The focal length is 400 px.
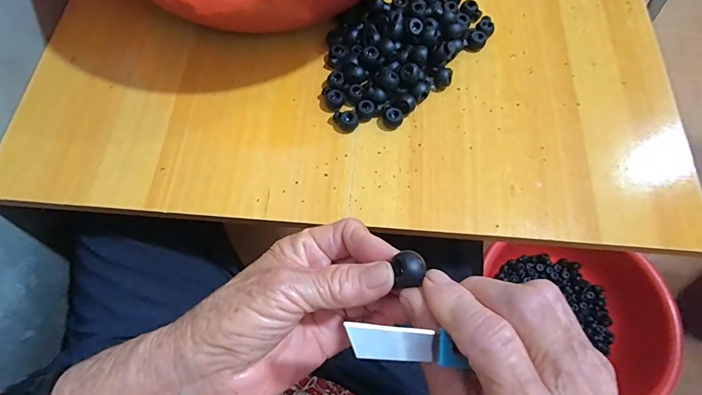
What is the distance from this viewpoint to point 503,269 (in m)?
0.806

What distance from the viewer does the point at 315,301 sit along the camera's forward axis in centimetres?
20.1

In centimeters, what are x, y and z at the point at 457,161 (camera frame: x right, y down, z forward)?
(9.2, -3.1, 34.4)

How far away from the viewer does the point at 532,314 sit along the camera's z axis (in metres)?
0.158

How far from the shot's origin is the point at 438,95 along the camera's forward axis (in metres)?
0.369

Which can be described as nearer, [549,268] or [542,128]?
[542,128]

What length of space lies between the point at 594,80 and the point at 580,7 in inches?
3.68

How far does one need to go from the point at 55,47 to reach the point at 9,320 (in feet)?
0.842

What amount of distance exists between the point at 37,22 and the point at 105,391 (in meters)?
0.342

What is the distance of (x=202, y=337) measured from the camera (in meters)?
0.197

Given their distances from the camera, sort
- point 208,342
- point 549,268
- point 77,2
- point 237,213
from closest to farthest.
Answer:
point 208,342, point 237,213, point 77,2, point 549,268

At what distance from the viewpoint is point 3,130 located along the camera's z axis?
33.6 cm

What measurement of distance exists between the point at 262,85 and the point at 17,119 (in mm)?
212

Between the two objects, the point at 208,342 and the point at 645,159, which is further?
the point at 645,159

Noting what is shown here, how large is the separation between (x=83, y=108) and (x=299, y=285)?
286mm

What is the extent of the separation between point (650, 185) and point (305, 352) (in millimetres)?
319

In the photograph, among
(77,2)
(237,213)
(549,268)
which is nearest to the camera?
(237,213)

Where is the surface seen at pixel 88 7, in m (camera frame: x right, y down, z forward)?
(-0.262, -0.190, 0.396)

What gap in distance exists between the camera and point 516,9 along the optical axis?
41.3 centimetres

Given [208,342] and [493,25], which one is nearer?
[208,342]

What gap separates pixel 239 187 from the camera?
1.077ft

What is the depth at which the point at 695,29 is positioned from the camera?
1.083 metres

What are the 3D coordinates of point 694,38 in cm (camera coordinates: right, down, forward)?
(93.6, -43.5, 108.3)
